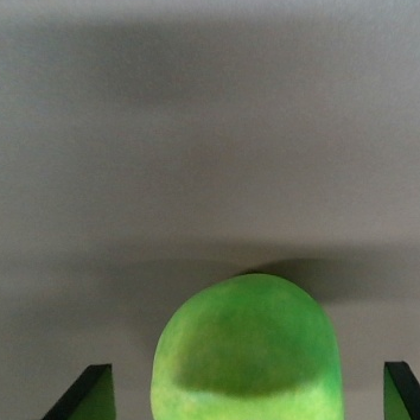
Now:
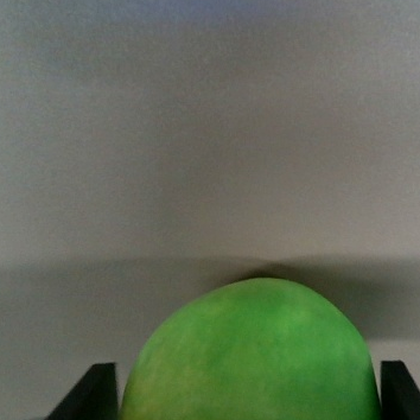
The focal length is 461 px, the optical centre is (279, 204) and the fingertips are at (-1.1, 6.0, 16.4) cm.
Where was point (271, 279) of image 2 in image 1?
[264, 273]
